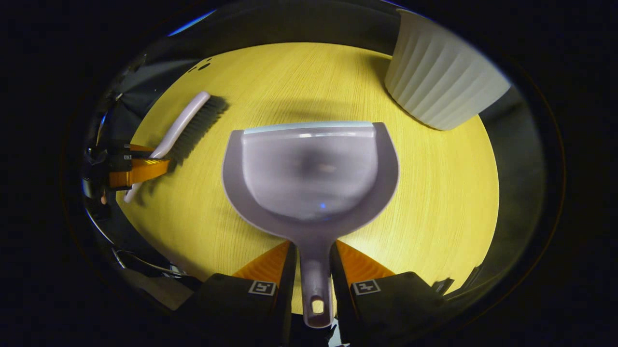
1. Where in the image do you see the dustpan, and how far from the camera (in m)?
(312, 173), 0.17 meters
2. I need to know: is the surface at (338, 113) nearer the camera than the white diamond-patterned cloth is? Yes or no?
no white diamond-patterned cloth in this image
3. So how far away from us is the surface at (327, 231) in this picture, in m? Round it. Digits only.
0.15
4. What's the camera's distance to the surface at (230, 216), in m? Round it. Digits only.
0.17
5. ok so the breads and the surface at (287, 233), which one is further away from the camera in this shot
not found
